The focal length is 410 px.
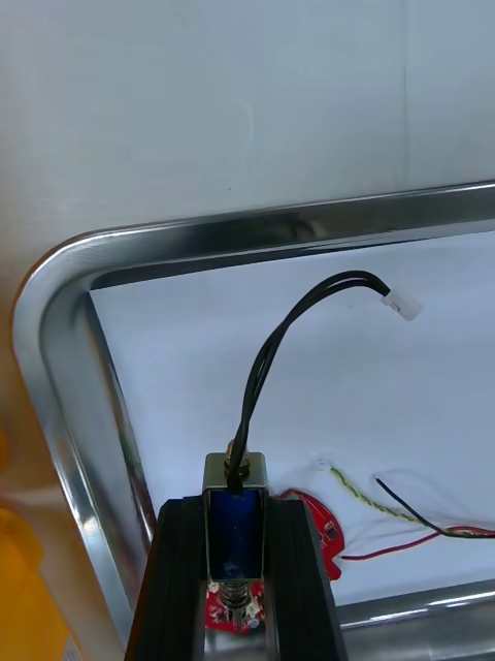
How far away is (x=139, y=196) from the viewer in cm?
14.8

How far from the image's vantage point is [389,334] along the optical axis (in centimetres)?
17.4

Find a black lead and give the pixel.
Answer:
[270,352]

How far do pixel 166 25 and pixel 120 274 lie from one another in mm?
84

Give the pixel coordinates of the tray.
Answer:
(62, 413)

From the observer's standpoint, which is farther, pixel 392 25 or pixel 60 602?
pixel 60 602

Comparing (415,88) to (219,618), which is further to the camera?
(219,618)

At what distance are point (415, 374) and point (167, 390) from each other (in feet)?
0.36

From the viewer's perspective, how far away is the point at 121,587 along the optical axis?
0.18 meters

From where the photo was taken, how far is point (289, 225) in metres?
0.12

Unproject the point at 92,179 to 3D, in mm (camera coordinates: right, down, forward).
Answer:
(-52, -50, 144)

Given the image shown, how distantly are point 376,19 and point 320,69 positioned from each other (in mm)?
24

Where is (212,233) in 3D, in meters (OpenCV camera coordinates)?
(-0.008, -0.027, 0.125)

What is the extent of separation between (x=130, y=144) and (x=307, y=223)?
0.07m

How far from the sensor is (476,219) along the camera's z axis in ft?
0.44

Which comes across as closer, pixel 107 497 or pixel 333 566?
pixel 107 497

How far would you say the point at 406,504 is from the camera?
211 mm

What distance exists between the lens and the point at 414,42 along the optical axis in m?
0.14

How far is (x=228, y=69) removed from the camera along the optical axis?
13.5cm
